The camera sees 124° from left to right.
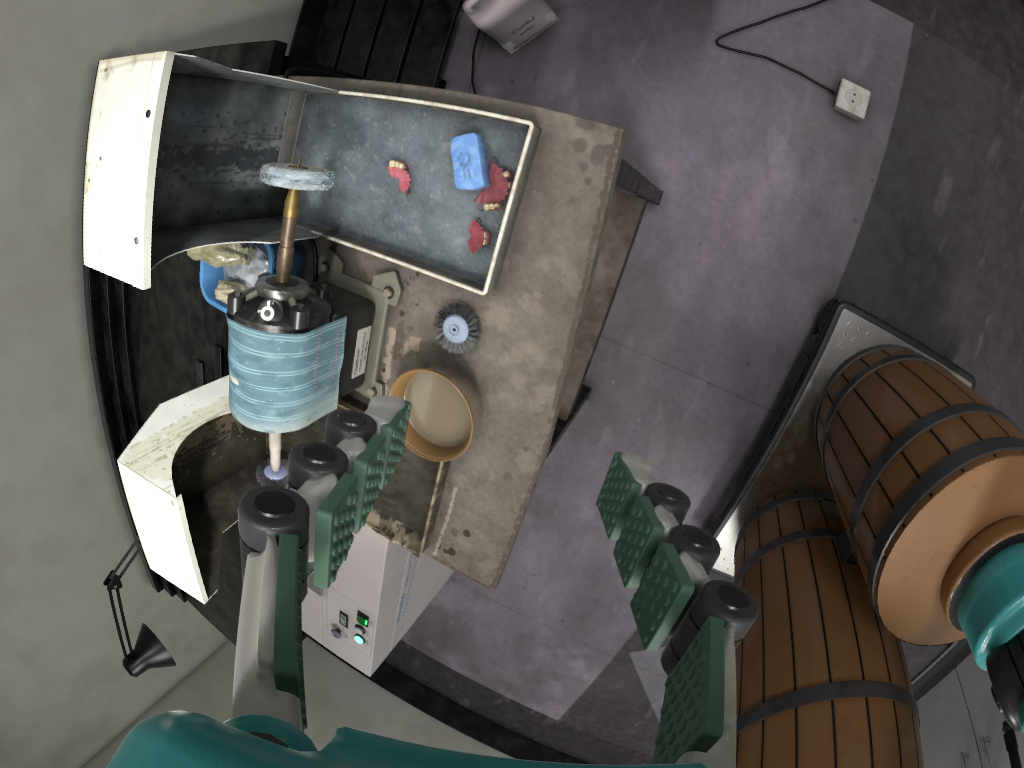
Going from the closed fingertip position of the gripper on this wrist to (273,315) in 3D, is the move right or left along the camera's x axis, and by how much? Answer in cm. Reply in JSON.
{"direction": "left", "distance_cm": 23.3}

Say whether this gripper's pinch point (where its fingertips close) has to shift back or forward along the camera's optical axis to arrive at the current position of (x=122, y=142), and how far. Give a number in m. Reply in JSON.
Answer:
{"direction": "forward", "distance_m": 0.110}

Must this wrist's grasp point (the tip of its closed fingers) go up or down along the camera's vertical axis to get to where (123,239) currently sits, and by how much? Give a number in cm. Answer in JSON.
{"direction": "up", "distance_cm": 15.1}

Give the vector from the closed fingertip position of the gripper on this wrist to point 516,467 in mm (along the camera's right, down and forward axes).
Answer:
(7, 78, 458)

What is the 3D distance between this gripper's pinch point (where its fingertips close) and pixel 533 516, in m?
1.52

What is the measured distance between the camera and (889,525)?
494 millimetres

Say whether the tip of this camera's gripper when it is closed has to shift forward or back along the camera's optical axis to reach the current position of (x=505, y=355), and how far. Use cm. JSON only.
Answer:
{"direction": "forward", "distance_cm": 41.2}

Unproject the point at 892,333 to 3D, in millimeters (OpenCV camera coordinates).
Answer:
(888, -118, 855)

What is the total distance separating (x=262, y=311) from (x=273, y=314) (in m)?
0.01

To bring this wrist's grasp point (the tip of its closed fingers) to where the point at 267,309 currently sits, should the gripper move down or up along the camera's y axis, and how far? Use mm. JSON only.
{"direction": "up", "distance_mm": 103}

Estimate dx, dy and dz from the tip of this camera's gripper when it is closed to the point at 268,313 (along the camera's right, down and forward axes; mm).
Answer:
(-238, -99, 275)

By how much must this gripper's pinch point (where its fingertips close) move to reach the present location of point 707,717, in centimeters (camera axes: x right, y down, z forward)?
(3.3, 2.4, -8.8)

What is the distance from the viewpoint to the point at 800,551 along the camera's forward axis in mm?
835

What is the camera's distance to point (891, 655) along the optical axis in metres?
0.53

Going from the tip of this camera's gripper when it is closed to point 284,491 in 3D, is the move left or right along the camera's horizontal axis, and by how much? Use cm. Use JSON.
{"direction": "left", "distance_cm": 4.5}

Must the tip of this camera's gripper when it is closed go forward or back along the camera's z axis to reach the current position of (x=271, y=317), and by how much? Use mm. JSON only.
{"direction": "forward", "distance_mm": 276}

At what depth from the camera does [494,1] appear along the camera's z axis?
0.88 meters

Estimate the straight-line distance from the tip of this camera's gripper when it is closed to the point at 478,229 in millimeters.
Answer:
419

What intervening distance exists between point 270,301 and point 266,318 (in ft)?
0.06
